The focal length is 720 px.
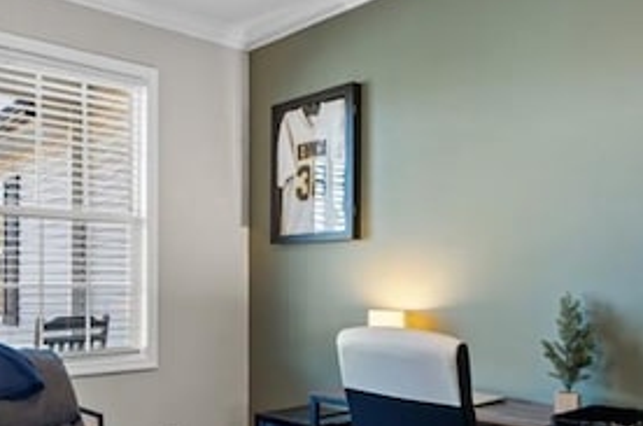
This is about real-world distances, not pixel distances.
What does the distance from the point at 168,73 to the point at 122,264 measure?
1083mm

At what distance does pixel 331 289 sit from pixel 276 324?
484 millimetres

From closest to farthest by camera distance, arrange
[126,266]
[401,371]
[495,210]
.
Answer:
1. [401,371]
2. [495,210]
3. [126,266]

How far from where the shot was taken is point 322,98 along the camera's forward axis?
152 inches

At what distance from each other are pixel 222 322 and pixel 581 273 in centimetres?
200

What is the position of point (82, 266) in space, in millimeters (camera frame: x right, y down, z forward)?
(-1224, 272, 3534)

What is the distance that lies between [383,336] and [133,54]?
7.06 ft

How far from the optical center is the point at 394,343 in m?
2.51

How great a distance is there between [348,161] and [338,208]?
0.78ft

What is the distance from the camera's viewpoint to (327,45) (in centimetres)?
391

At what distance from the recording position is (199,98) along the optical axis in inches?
162

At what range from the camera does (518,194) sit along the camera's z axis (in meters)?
3.09

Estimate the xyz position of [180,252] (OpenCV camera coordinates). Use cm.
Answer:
(-79, 22, 392)

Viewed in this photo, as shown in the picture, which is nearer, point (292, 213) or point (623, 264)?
point (623, 264)

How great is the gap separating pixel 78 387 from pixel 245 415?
1143 mm

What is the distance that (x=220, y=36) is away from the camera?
4.21 meters

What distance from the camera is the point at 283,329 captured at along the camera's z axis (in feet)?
13.2

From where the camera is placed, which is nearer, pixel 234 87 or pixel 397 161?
pixel 397 161

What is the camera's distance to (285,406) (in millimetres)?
3946

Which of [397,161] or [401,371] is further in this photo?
[397,161]

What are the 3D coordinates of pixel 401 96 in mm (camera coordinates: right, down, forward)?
(355, -534, 3542)

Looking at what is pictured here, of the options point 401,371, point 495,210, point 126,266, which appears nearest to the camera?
point 401,371

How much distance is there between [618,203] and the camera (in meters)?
2.80
